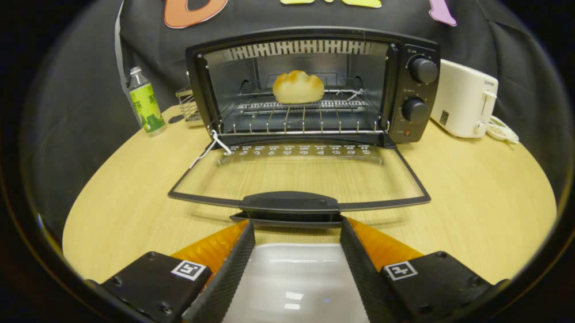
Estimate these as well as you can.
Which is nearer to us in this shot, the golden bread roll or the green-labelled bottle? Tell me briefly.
The golden bread roll, it seems.
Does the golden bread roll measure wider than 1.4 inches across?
yes
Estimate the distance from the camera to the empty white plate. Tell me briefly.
Close to 4.5 inches.
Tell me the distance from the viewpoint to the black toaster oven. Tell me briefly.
6.1 inches, roughly.
